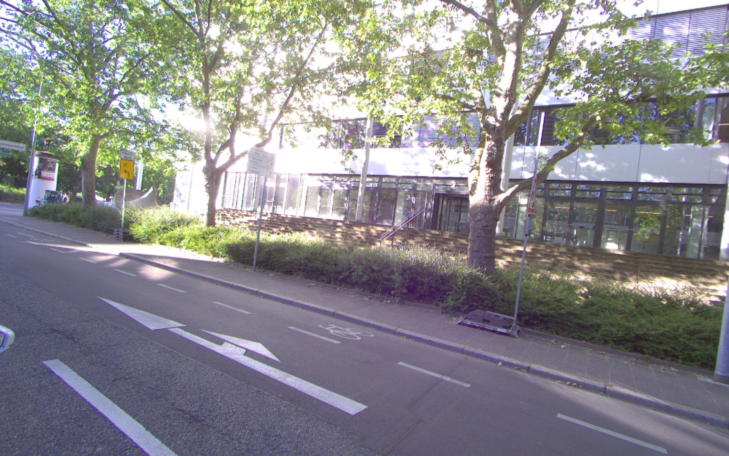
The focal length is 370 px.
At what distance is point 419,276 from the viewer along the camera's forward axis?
28.8ft

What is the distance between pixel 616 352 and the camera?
662cm

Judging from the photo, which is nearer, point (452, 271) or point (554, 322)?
point (554, 322)

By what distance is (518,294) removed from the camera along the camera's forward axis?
7.86 meters

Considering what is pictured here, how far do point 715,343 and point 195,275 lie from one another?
433 inches

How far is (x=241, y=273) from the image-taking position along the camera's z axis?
35.7ft

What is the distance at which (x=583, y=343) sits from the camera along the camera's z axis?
22.6 ft

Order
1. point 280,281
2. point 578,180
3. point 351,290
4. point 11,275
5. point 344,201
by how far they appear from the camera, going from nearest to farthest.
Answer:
point 11,275
point 351,290
point 280,281
point 578,180
point 344,201

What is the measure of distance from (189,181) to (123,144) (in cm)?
1402

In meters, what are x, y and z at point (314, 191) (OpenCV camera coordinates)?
(-3.92, -3.44, 28.51)

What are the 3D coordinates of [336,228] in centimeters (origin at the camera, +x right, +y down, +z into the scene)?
(-158, -48, 1974)

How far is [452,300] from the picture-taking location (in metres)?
8.25

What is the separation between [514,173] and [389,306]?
14457mm

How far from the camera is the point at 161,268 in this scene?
10.5 meters

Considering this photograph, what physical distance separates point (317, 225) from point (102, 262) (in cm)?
1168

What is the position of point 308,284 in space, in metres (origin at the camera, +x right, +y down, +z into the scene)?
(-1.58, 1.21, 10.31)

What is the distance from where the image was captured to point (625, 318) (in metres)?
7.07

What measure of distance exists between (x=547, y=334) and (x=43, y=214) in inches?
993

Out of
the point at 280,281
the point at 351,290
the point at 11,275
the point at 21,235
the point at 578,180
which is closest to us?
the point at 11,275

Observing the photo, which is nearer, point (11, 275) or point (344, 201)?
point (11, 275)

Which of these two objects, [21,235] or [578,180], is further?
[578,180]

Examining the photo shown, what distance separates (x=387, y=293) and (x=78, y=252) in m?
9.54

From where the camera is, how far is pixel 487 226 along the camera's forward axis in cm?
853
